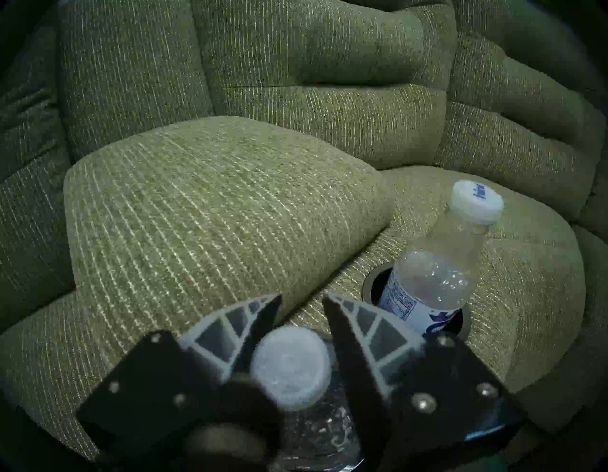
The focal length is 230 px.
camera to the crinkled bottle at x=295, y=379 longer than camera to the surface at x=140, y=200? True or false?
False.

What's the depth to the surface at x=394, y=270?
Seen from the camera, the surface at x=394, y=270 lies at a depth of 7.9 in.

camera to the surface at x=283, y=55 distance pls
In camera coordinates, the surface at x=283, y=55 has a depth of 15.9 in.

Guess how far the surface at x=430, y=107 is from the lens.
Measured from the camera, the surface at x=430, y=107 is 21.9 in away.

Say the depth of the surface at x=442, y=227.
Looking through the camera, the surface at x=442, y=227 is about 6.2 in away.

